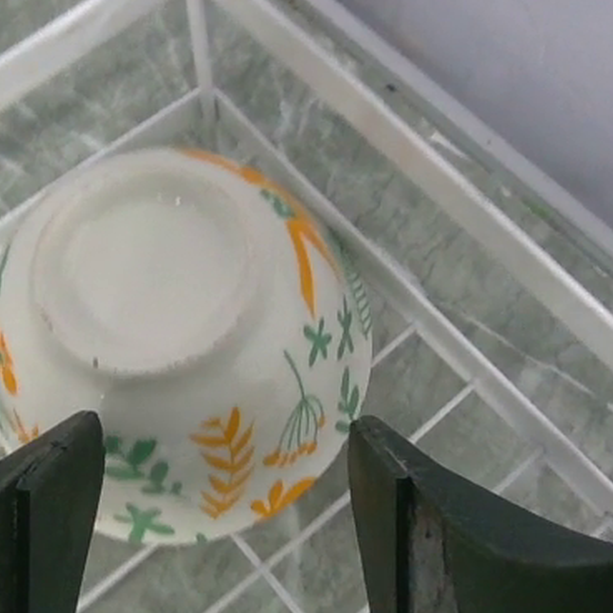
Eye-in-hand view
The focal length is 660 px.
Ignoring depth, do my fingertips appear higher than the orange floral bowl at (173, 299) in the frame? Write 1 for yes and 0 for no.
0
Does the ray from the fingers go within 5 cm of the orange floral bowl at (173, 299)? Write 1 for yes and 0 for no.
1
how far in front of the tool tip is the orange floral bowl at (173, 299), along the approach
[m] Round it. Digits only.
0.02
